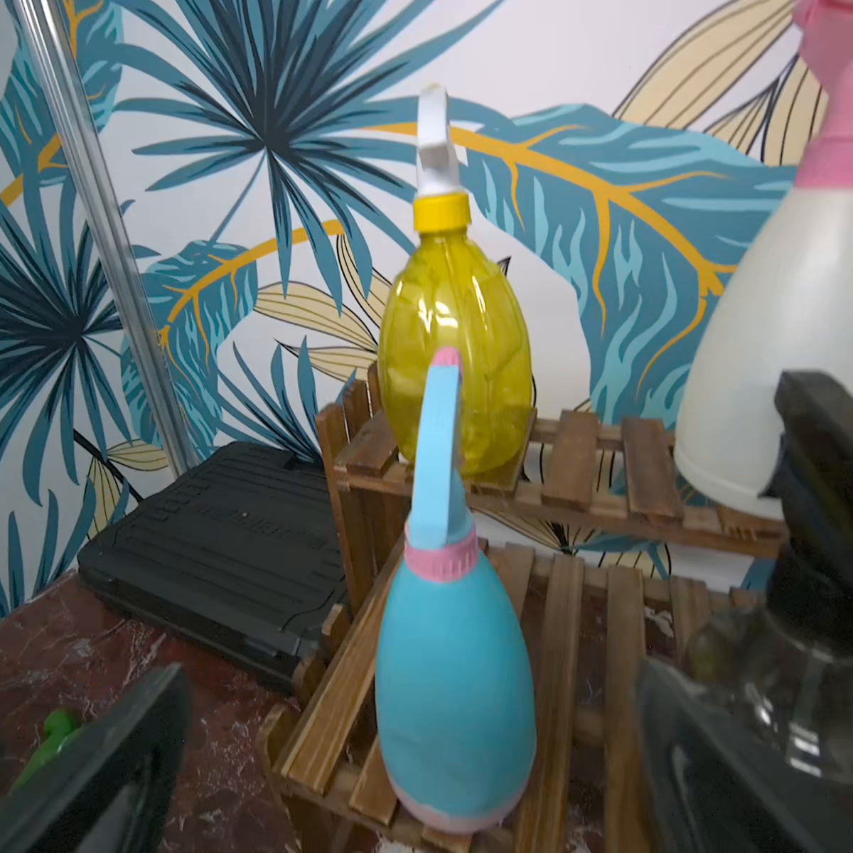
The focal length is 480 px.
<question>For the cream-white spray bottle at pixel (812, 303), give the up-or-down offset from the gripper's boresight in the wrist image. Use m.</question>
<answer>Up by 0.039 meters.</answer>
<question>Which way, up or down in its own camera frame, should the end effector shift to point directly at the yellow bottle at pixel (451, 303)?</question>
<answer>Up.</answer>
<question>Should you shift left or right to be lined up with the cream-white spray bottle at pixel (812, 303)?</question>
<answer>Right.</answer>
